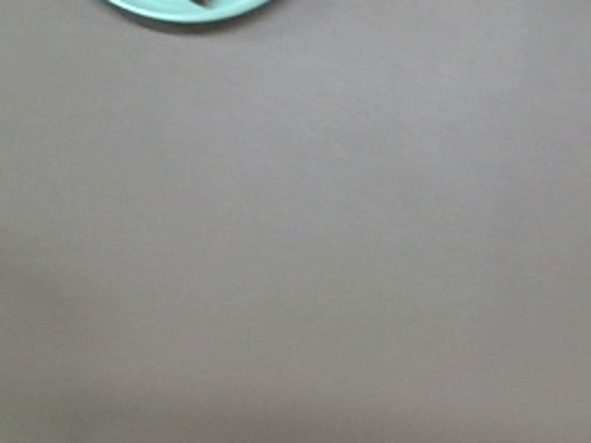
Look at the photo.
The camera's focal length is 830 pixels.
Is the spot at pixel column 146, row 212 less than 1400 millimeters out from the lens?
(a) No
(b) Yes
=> b
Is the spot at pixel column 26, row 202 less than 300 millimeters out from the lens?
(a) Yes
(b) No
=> b
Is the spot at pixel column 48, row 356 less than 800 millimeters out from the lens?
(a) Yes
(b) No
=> a
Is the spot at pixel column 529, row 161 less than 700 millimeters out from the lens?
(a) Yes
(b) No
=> a
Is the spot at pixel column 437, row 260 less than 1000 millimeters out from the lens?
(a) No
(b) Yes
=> b
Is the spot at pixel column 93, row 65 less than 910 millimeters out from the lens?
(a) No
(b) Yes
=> b
